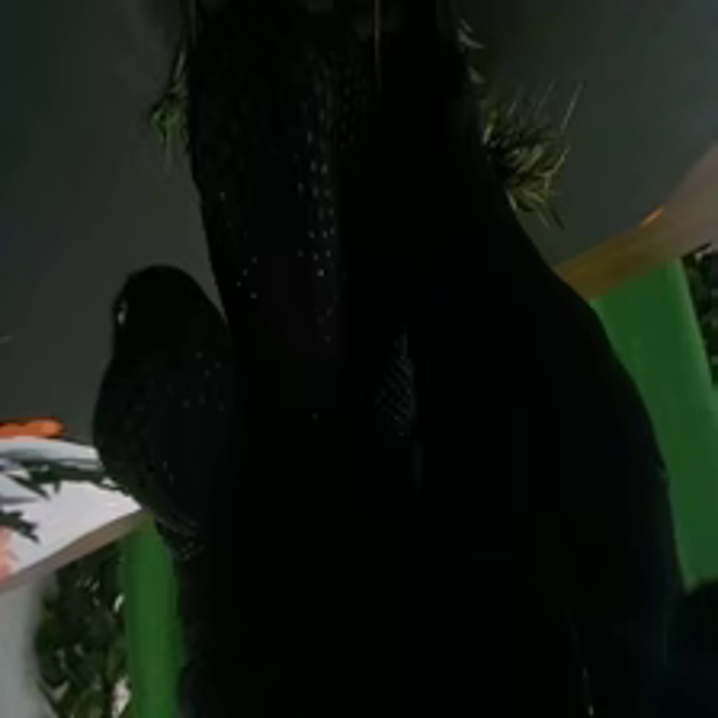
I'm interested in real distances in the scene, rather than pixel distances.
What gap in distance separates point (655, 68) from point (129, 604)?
161.9 centimetres

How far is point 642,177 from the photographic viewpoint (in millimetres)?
240

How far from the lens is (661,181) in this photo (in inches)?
10.05

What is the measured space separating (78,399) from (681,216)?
0.462 meters

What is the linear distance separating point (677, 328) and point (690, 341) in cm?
4.1

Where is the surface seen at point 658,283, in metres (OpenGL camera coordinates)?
(0.944, 0.131, -1.144)

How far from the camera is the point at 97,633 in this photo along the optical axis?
2507mm

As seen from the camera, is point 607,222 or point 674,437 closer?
point 607,222

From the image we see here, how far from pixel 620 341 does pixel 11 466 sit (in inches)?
53.84

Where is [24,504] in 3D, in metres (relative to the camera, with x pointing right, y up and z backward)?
(-0.251, -0.062, -0.266)

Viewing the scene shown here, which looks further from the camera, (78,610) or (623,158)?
(78,610)

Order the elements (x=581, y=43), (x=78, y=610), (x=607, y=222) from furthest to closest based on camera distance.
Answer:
(x=78, y=610) > (x=607, y=222) > (x=581, y=43)

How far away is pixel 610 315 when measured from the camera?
3.736 feet

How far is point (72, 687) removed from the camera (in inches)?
96.17

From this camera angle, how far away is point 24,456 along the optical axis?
217mm

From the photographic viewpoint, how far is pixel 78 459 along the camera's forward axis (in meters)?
0.246

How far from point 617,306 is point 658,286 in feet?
0.453

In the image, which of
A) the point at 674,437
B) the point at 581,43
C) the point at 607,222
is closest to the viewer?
the point at 581,43

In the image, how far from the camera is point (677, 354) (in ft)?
3.647

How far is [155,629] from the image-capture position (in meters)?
1.295

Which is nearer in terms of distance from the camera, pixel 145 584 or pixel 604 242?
pixel 604 242

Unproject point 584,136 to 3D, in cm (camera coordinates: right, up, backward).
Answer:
(11.4, 6.4, -18.4)

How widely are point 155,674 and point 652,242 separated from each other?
154.2 cm
